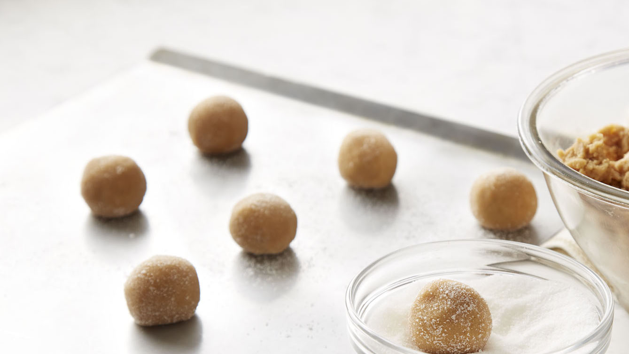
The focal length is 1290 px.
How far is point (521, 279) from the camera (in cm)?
54.3
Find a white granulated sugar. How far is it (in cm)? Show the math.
Location: (510, 314)
Opposite edges: (366, 312), (599, 318)
Size in the image = √((599 − 366)² + (318 − 312)²) = 233 px
Real size ≈ 9.5 cm
Depth = focal length × real size ÷ size in the image = 1290 × 9.5 ÷ 233 = 52.6 cm
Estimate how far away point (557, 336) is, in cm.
50.9
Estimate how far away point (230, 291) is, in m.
0.606
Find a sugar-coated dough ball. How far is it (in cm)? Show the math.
Location: (449, 319)
Opposite edges: (410, 310), (491, 329)
Size in the image = √((491 − 410)² + (329 − 310)²) = 83 px
Real size ≈ 3.2 cm
Depth = focal length × real size ÷ size in the image = 1290 × 3.2 ÷ 83 = 49.7 cm
